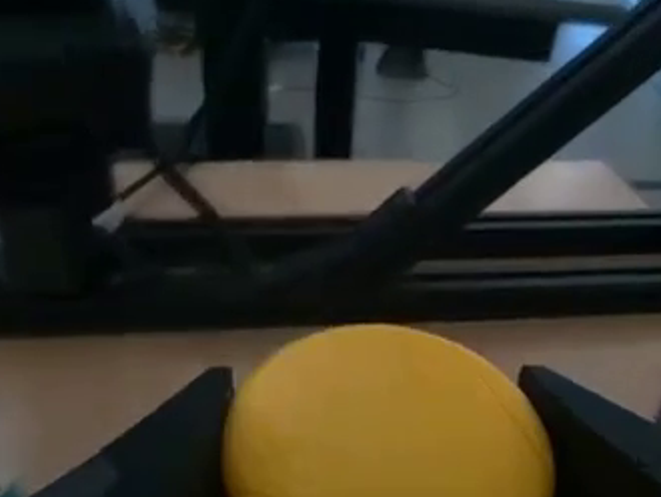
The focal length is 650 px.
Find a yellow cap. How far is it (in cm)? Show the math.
Location: (389, 453)
Edges: (227, 483), (551, 483)
Size in the image = 551 - 227 = 324 px
Real size ~ 4.1 cm
Distance = focal length * real size / size in the image = 650 * 4.1 / 324 = 8.2 cm
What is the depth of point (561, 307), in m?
0.316
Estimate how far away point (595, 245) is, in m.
0.344
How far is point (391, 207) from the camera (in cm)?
28.9
